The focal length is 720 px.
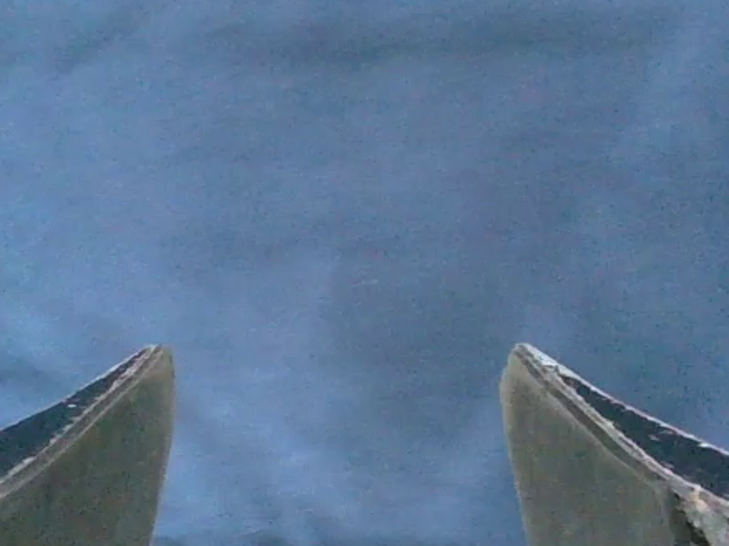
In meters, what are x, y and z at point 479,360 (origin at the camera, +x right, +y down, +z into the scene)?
(0.033, 0.026, 0.209)

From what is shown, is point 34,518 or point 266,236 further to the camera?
point 266,236

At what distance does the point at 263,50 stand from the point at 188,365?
0.096m

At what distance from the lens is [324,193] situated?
20.7 cm

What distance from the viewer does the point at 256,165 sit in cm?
20.8

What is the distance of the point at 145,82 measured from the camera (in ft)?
0.681

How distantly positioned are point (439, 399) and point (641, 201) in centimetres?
8.0

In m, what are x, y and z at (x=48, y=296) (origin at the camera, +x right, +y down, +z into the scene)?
(-0.097, 0.007, 0.218)

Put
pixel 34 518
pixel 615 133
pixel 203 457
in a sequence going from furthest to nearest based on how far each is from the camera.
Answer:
pixel 203 457, pixel 615 133, pixel 34 518

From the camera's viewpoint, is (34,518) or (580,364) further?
(580,364)

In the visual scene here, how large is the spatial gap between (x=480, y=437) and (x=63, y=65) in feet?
0.540

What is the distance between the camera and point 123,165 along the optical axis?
21.1cm

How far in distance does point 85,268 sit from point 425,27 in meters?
0.123

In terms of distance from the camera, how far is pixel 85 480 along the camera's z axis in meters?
0.097

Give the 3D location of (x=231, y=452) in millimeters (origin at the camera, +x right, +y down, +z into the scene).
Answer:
(-41, 55, 218)

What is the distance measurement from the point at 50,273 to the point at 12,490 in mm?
154

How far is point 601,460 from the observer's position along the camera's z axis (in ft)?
0.307

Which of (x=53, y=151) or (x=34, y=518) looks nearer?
(x=34, y=518)

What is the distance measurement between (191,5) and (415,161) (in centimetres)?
7.8

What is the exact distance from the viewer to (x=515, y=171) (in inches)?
7.96

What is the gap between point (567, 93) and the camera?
19.8cm

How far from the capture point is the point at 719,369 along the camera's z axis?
0.669 feet

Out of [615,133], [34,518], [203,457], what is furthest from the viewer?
[203,457]
